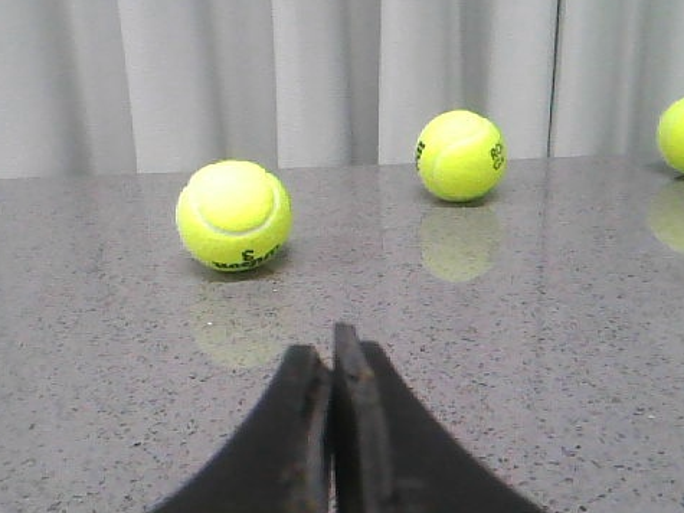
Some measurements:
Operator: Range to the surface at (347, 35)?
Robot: 64.1 cm, roughly.
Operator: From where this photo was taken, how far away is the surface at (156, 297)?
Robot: The depth is 41.7 cm.
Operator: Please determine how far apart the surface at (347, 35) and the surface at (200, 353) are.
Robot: roughly 39.1 cm
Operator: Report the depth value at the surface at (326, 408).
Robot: The depth is 10.7 cm.
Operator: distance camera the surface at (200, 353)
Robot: Maybe 35.0 cm.
